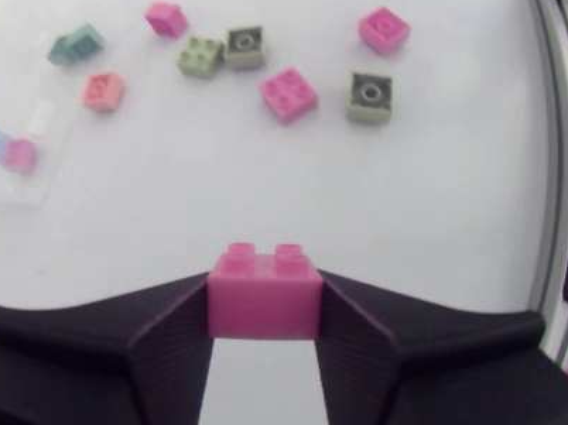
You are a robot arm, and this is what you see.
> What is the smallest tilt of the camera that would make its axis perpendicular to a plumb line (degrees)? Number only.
78
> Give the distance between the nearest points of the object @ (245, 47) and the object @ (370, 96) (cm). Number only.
7.0
